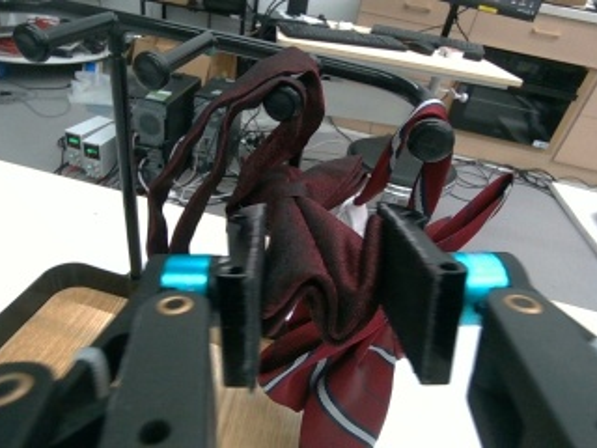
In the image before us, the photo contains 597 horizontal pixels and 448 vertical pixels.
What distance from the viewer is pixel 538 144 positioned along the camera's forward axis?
2.318m

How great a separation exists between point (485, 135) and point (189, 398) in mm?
2611

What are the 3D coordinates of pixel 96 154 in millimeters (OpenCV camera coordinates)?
(-773, -267, 1510)

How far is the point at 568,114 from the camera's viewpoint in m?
2.200

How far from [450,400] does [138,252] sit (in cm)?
22.1

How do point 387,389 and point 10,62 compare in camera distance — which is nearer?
point 387,389

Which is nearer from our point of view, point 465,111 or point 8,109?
point 8,109

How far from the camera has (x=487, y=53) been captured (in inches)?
84.92

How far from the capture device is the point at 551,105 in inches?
87.32

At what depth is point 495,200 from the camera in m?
0.160

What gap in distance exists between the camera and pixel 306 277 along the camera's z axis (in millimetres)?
96

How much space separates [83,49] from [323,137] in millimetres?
1596

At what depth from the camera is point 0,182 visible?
14.64 inches

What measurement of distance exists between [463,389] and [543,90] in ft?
7.771

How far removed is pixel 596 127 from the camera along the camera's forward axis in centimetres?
219.4

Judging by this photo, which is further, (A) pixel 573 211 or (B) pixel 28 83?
(B) pixel 28 83

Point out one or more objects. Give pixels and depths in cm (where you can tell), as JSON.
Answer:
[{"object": "black rack", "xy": [122, 140], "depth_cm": 20.4}, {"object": "dark red tie", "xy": [305, 232]}]

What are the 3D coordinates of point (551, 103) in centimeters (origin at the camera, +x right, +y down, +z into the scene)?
(135.0, -64.4, 221.5)
